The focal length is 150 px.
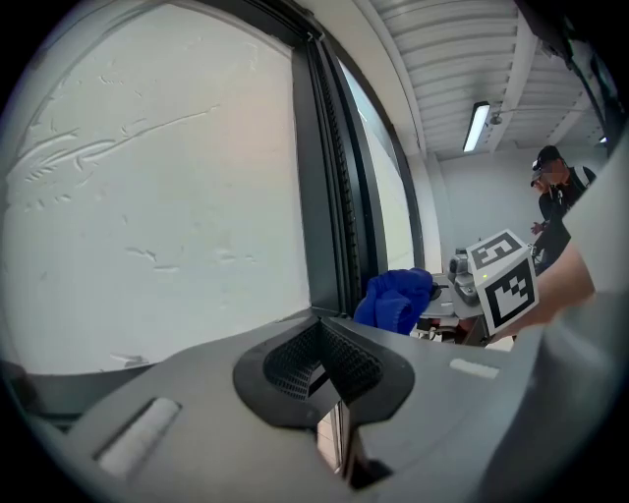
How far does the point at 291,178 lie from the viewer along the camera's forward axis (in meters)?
0.226

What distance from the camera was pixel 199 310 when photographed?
0.116 m

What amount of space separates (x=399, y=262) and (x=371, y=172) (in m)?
0.782

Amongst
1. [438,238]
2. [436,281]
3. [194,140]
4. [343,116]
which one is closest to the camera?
[194,140]

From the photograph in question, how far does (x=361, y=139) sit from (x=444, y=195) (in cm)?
321.6

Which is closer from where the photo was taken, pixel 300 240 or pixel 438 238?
pixel 300 240

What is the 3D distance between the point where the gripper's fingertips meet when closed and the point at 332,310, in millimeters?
104

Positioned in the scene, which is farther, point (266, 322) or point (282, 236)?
point (282, 236)

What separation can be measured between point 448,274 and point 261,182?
28.1 centimetres

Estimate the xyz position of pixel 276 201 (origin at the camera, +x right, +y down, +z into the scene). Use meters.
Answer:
(-0.057, -0.066, 0.202)

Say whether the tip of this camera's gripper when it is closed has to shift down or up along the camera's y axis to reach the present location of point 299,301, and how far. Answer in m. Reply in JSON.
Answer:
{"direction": "down", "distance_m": 0.027}

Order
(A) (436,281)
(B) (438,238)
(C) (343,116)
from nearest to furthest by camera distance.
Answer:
(A) (436,281) < (C) (343,116) < (B) (438,238)

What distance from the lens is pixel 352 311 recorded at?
0.628 ft

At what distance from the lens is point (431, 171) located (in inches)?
90.20

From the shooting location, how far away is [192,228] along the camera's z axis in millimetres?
119

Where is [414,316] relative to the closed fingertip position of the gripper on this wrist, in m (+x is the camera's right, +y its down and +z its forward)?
(0.094, 0.019, 0.022)

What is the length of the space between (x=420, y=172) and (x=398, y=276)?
289.0cm

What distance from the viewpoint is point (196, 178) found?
121mm

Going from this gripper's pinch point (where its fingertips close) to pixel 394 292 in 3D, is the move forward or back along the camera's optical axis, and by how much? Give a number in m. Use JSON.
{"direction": "forward", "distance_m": 0.052}

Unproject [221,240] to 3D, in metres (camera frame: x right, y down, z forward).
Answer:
(-0.101, -0.009, 0.142)

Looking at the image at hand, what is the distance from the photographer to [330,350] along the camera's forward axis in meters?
0.087

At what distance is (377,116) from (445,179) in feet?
6.907

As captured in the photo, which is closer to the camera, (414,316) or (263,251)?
(414,316)

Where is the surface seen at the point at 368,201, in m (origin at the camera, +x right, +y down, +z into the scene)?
(0.077, -0.070, 0.213)

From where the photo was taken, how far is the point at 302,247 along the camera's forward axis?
23.2 centimetres

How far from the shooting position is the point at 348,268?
0.636ft

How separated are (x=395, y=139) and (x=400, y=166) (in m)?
0.405
